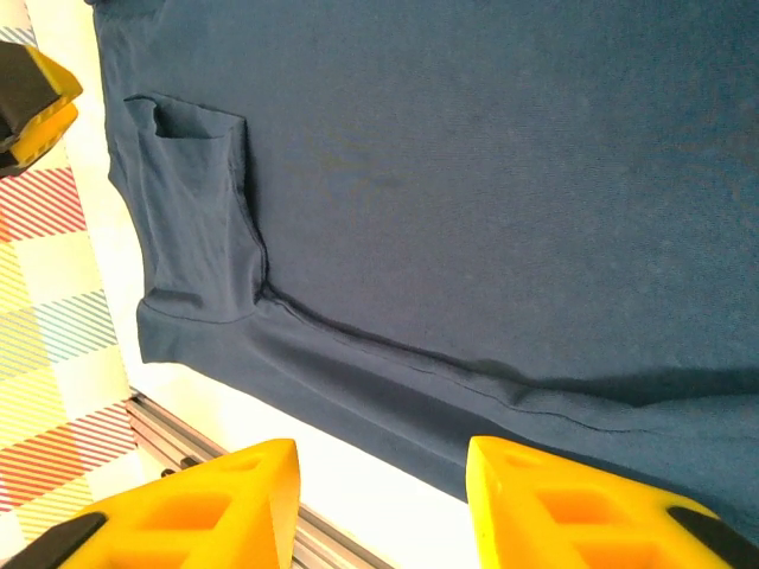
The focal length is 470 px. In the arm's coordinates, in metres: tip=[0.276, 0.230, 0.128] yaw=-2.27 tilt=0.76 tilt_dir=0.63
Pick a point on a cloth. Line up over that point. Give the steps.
Cloth: pixel (441, 224)
Going straight down, the gripper lands at: (594, 310)
Offset right in the picture ≈ -0.070 m
Offset up in the picture ≈ 0.026 m
Picture right, in the arm's axes = (cos(yaw), sin(yaw)) = (cos(-2.27), sin(-2.27)) = (-0.644, -0.765)
Picture up, in the arm's axes = (-sin(yaw), cos(yaw)) = (0.765, -0.644)
Move = offset right × picture right + offset up × picture up = -0.070 × (-0.644, -0.765) + 0.026 × (0.765, -0.644) = (0.065, 0.037) m
New position = tip + move = (0.276, 0.230) + (0.065, 0.037) = (0.341, 0.267) m
Length of the move = √(0.065² + 0.037²) = 0.075 m
Already lined up (within 0.02 m)? 0.075 ≥ 0.02, so no
